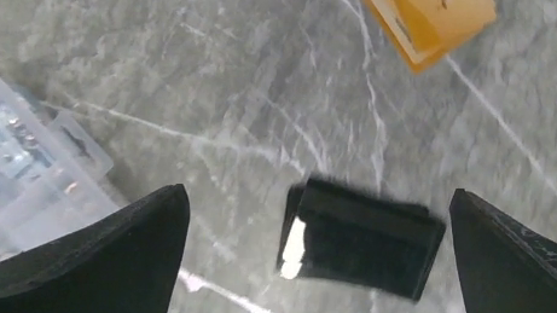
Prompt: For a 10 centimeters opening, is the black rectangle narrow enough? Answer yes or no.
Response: Yes.

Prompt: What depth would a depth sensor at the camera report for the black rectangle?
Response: ~32.2 centimeters.

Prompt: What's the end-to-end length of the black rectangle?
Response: ~9.6 centimeters.

